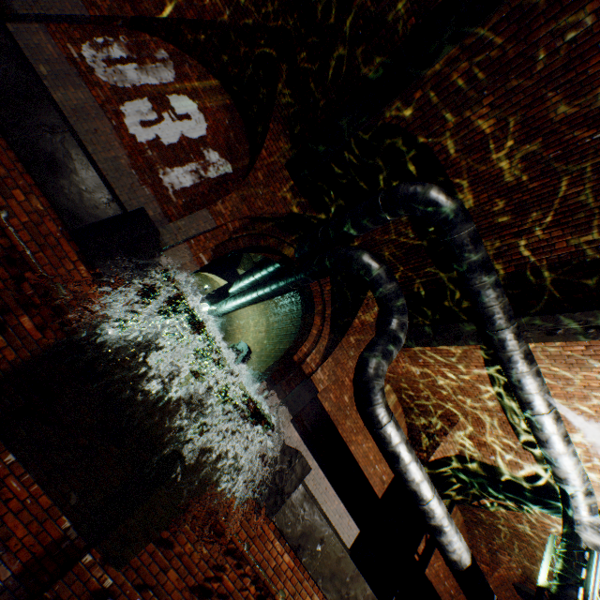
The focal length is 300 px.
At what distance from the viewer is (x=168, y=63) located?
292 inches

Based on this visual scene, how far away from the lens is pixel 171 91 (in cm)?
735

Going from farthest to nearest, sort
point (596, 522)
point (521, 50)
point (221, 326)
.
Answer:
point (221, 326)
point (596, 522)
point (521, 50)

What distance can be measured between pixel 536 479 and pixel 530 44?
894cm

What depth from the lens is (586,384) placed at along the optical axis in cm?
568

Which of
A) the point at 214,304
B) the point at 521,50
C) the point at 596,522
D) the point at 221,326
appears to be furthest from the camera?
the point at 221,326

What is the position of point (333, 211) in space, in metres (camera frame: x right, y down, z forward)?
(0.84, -2.24, 7.59)

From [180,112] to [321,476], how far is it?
992 centimetres

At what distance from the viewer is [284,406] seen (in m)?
7.45

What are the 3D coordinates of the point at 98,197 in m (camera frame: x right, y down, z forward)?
(-2.73, -1.40, 4.08)

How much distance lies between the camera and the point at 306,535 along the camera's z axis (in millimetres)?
4945

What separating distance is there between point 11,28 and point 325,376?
32.6 ft

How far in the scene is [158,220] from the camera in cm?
670

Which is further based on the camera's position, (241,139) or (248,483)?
(241,139)

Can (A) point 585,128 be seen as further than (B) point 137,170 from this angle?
No

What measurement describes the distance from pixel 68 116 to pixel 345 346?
814 centimetres

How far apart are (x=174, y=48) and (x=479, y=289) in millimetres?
9171

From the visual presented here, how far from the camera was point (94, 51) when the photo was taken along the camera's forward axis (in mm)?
6523

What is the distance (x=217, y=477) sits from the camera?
4395mm

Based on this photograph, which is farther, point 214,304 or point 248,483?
point 214,304

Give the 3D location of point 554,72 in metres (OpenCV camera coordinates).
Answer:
(3.36, -3.00, 3.96)

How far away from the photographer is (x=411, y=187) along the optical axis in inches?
218

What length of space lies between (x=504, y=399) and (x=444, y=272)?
3.53 metres
